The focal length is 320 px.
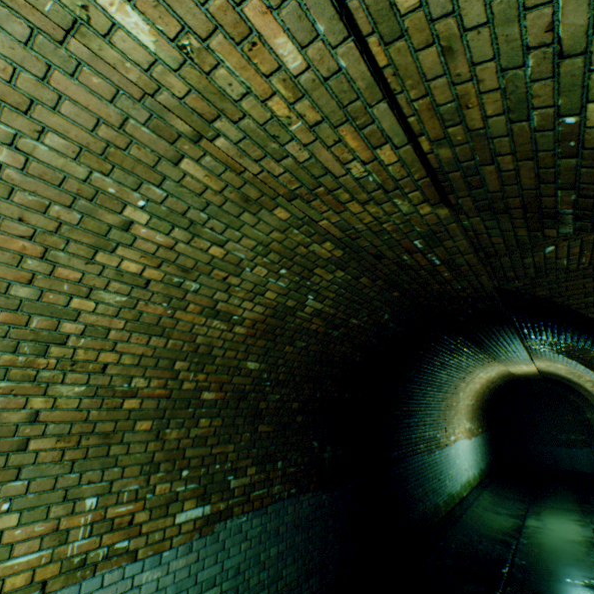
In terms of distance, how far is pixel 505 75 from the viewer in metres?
1.32

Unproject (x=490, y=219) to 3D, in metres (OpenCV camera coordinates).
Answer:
(1.48, -0.59, 2.44)

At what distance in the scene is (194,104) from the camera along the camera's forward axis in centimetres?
145

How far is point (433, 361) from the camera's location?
723 cm

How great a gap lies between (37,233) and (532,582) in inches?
396

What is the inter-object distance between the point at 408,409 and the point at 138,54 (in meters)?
7.92

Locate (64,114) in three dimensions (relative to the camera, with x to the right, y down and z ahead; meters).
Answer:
(-1.07, -0.84, 1.51)

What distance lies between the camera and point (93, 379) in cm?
242

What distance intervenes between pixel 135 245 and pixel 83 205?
1.24 feet

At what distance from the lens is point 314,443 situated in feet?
15.3

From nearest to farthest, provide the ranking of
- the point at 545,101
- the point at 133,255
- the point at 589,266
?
the point at 545,101 < the point at 133,255 < the point at 589,266

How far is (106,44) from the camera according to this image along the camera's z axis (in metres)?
1.22

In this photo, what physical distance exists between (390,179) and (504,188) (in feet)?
2.54

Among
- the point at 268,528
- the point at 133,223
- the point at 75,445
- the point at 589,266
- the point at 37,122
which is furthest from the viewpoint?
the point at 268,528

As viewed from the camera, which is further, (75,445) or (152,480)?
(152,480)

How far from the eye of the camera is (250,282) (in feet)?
9.45

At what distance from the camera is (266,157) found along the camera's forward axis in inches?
68.9

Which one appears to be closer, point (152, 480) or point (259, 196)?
point (259, 196)

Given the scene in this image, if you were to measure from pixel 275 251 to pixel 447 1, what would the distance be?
73.0 inches

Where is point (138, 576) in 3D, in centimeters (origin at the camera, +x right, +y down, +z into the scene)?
(-130, 229, 261)

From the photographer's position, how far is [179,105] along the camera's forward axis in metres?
1.46

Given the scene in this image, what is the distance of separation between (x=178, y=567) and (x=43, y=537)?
1.24 meters

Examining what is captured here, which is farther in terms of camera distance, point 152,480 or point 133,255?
point 152,480
